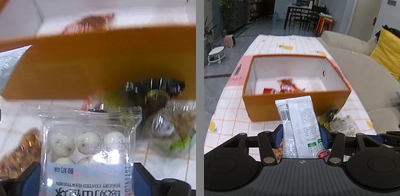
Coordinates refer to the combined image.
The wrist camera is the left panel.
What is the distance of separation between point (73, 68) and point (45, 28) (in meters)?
0.225

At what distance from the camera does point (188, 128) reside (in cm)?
25.0

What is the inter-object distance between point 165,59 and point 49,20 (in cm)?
31.3

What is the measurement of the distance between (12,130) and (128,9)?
0.298 meters

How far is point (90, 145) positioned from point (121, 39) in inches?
5.53

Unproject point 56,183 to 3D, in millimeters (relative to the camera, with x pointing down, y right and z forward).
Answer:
(47, -22, 132)

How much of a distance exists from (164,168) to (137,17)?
0.916ft

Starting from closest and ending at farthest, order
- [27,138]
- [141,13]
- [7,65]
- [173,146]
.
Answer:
[7,65] → [173,146] → [27,138] → [141,13]

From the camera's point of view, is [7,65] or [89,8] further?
[89,8]

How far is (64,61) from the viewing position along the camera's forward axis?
28.9 cm

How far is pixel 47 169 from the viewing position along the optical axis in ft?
0.445

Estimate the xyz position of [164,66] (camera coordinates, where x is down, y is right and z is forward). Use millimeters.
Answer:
(-35, 73, 269)

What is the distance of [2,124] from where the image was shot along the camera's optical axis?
0.357 m

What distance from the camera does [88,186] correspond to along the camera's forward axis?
13.3 cm

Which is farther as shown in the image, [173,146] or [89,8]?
[89,8]

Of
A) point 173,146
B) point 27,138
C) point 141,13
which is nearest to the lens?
point 173,146

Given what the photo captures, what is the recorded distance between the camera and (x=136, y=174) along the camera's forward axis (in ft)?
0.403

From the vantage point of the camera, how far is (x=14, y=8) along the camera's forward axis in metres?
0.407

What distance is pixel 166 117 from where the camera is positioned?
25.5 cm

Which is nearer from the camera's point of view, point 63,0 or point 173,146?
point 173,146

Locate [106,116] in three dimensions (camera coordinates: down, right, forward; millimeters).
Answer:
(11, 5, 152)

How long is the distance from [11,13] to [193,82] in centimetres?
30.9

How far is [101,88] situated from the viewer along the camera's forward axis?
1.044 feet
